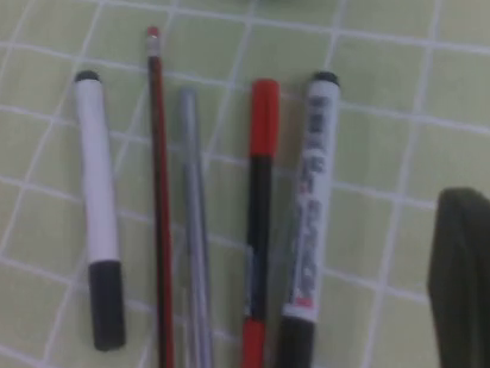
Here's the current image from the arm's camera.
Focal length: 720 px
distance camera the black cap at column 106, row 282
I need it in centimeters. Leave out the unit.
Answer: 34
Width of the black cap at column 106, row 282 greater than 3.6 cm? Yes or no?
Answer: no
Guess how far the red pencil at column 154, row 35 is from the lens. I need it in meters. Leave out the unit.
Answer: 0.41
